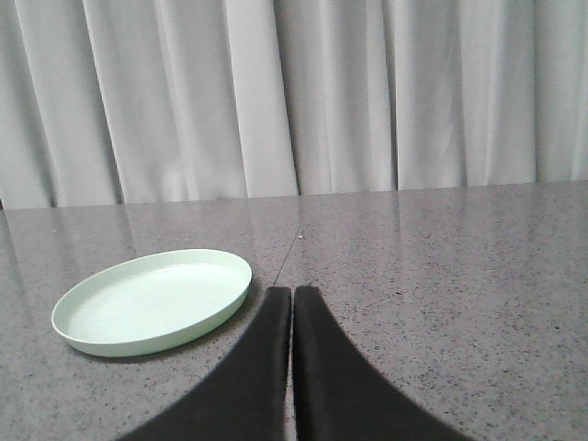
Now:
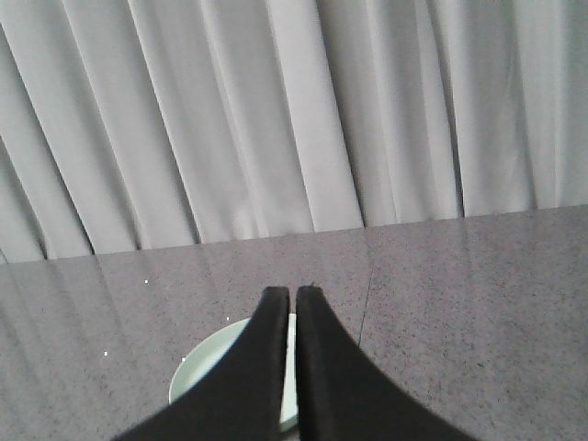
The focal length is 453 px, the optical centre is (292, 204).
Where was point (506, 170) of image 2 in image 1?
[440, 145]
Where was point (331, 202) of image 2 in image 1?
[267, 167]
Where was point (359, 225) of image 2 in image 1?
[294, 193]
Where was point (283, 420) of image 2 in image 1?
[181, 337]
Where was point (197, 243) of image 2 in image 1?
[120, 202]
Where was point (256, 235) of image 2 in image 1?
[185, 198]
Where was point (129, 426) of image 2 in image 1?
[0, 345]
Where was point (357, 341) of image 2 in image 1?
[276, 276]
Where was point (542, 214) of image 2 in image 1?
[471, 189]
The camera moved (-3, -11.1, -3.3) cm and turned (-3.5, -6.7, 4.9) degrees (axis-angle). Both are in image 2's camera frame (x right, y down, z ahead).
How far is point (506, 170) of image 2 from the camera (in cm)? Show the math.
In image 1: (440, 145)
Lens distortion: small
With the camera's turn undone = (440, 145) rotated by (3.5, 6.7, -4.9) degrees = (496, 98)
Shift in y = 98 - 170 = -72 px
Pixels from centre = 98 - 204 = -106 px
Depth = (focal length · move down - pixels from centre · move ahead) / shift = (453 · (-11.1) - (-106) · (-3.3)) / (-72) = (-5028.3 - 349.8) / (-72) = -5378.1 / (-72) = 74.7 cm
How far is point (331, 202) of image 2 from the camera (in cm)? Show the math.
In image 1: (267, 167)
Lens distortion: small
With the camera's turn undone = (267, 167) rotated by (3.5, 6.7, -4.9) degrees = (316, 139)
Shift in y = 139 - 202 = -63 px
Pixels from centre = 139 - 204 = -65 px
Depth = (focal length · move down - pixels from centre · move ahead) / shift = (453 · (-11.1) - (-65) · (-3.3)) / (-63) = (-5028.3 - 214.5) / (-63) = -5242.8 / (-63) = 83.2 cm
